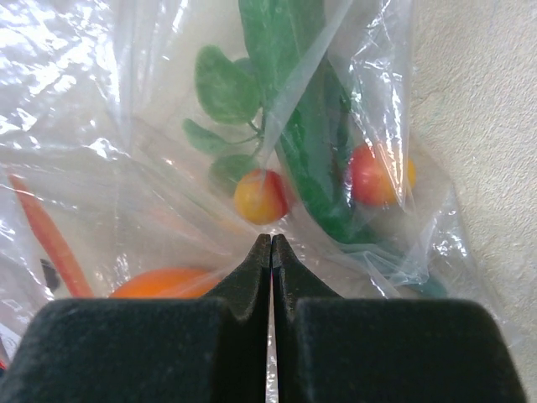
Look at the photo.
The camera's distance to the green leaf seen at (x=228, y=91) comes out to 6 inches.
